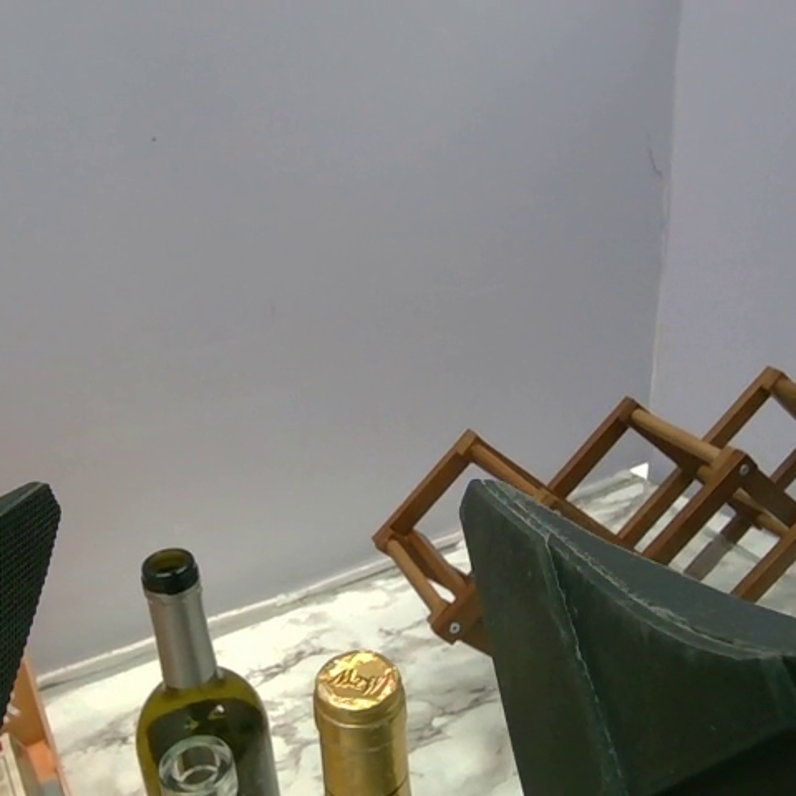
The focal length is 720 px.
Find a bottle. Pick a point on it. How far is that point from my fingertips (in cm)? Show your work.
Where the fingertips would meet: pixel (258, 498), depth ≈ 14.9 cm
Bottle: pixel (357, 700), depth ≈ 21.6 cm
Forward = object depth − fingertip depth = 21.6 − 14.9 = 6.7 cm
Right of the fingertips ≈ 2.6 cm
Down from the fingertips ≈ 7.0 cm
Straight-line distance = √(forward² + right² + down²) = √(6.7² + 2.6² + 7.0²) = 10.0 cm
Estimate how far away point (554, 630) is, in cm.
10.2
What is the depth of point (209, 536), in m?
0.76
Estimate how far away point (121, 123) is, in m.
0.59
